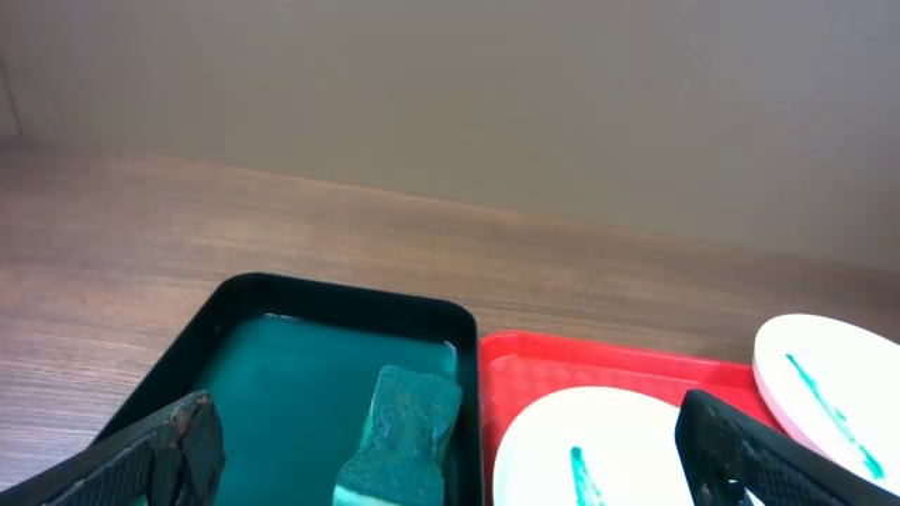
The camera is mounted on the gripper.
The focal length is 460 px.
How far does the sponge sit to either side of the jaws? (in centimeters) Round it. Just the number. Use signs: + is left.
+3
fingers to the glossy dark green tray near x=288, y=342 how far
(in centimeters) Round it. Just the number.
27
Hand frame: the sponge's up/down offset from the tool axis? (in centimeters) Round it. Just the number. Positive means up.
-13
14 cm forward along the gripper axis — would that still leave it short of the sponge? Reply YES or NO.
NO
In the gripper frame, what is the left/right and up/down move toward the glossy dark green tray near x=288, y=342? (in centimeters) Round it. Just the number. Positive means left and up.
(+12, -13)
